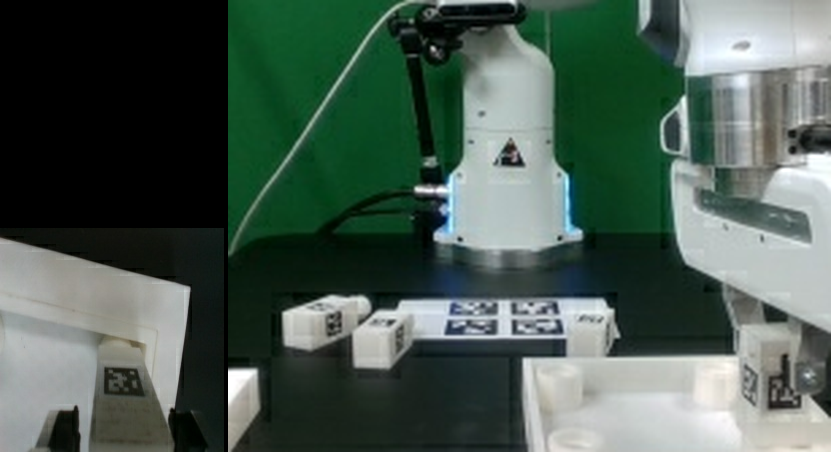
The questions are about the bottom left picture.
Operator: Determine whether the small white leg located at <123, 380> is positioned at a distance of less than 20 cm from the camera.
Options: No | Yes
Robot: Yes
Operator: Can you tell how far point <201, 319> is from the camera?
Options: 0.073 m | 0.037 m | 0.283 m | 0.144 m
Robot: 0.144 m
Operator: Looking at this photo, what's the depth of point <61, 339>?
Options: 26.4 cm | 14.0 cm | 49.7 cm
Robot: 14.0 cm
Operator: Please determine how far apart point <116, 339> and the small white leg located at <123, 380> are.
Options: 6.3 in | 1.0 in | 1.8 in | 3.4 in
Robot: 1.8 in
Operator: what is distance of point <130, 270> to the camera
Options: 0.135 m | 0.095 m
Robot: 0.135 m
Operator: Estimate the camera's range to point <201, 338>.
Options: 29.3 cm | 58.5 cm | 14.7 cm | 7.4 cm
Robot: 14.7 cm
